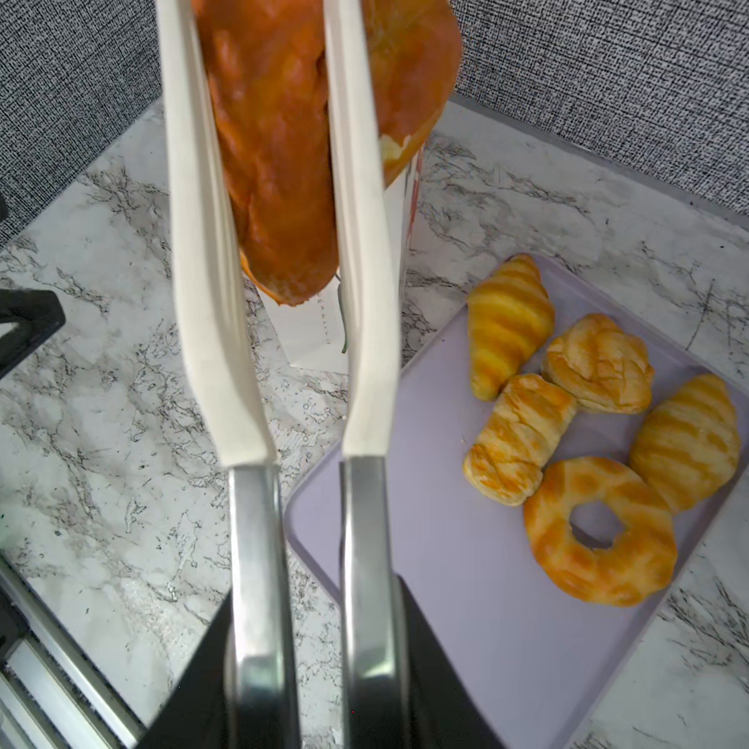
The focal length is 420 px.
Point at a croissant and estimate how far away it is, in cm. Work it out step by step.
Position in the image: (509, 303)
Edge pixels: (468, 296), (533, 353)
Apparent size = √((533 − 468)² + (353 − 296)²) = 86 px
Physical size ≈ 7.8 cm
Distance from the camera = focal length × physical size / apparent size = 420 × 7.8 / 86 = 38.1 cm
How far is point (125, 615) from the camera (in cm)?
37.9
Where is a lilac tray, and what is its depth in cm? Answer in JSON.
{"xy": [538, 648], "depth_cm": 33.5}
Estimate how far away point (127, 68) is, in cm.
62.8
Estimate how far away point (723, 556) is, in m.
0.347
